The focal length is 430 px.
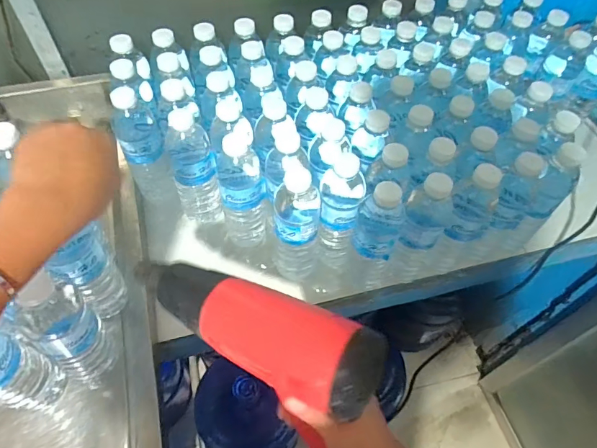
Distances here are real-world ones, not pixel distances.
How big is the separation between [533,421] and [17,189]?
1.513 m

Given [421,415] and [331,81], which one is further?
[421,415]

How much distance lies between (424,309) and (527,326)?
27.4 centimetres

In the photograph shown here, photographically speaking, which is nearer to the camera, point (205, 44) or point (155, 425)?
point (155, 425)

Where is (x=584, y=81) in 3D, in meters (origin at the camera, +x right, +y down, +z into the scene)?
(0.477, -0.239, 0.715)

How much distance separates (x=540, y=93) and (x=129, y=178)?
61.0 cm

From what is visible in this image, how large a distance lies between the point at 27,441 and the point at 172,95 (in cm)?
45.5

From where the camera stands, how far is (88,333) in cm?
43.0

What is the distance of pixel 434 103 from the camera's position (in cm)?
63.3

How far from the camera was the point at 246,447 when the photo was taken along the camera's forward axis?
97.0 centimetres

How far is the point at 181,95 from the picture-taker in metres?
0.592

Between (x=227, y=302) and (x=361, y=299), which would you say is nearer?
(x=227, y=302)

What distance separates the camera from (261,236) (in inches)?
26.93

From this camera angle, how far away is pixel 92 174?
0.331 m

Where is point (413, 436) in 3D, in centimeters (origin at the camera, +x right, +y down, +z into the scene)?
(34.3, 63.7, 128.2)

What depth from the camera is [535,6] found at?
2.470 ft

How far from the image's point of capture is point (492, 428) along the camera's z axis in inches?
51.38

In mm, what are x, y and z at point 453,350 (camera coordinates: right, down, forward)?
(504, 411, 1393)

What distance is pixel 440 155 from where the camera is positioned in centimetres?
53.4

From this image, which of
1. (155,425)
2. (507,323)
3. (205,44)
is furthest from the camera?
(507,323)

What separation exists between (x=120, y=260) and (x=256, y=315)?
0.335m

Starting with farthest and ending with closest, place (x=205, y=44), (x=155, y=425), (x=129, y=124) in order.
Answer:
(x=205, y=44) > (x=129, y=124) > (x=155, y=425)

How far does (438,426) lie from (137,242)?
1.102m
